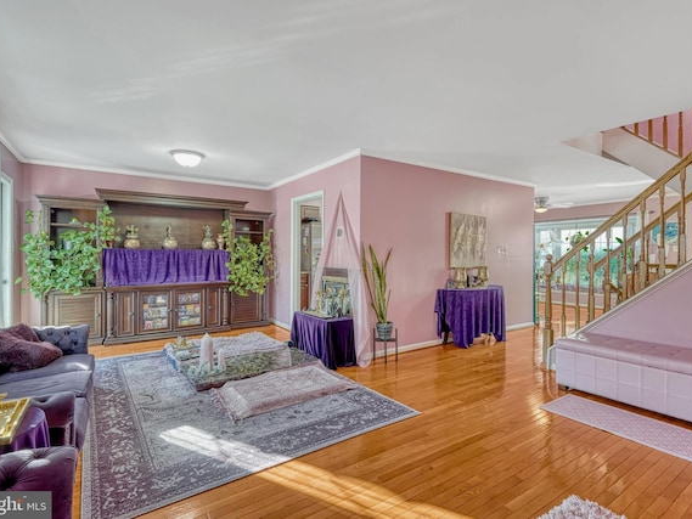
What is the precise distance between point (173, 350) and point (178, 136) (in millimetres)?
2425

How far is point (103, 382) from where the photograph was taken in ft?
12.2

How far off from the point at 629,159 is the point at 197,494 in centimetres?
577

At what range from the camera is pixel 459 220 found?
531 cm

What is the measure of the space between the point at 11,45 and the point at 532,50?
3238 millimetres

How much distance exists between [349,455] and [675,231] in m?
8.13

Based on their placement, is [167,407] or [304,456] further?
[167,407]

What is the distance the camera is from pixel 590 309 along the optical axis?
3881 mm

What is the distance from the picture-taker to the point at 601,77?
2.59 metres

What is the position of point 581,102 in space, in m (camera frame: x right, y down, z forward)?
(2.02, -1.34, 3.02)

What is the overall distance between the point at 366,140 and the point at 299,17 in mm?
2137

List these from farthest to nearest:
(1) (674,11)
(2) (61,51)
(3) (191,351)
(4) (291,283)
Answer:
(4) (291,283) > (3) (191,351) > (2) (61,51) > (1) (674,11)

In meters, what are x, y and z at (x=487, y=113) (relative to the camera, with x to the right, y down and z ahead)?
(1.31, -1.34, 3.29)

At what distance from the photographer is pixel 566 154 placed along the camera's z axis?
4.53m

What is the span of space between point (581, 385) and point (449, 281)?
7.33 feet

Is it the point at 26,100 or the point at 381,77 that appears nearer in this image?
the point at 381,77

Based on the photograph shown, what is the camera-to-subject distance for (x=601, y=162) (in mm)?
4838

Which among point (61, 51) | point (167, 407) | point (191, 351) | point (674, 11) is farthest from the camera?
point (191, 351)

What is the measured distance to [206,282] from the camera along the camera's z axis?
5848 mm

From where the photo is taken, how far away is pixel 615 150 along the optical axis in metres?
4.58

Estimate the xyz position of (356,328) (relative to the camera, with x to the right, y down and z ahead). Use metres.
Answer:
(0.14, 0.82, 4.26)

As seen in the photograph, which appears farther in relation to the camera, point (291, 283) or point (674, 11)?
point (291, 283)

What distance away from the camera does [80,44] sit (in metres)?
2.27
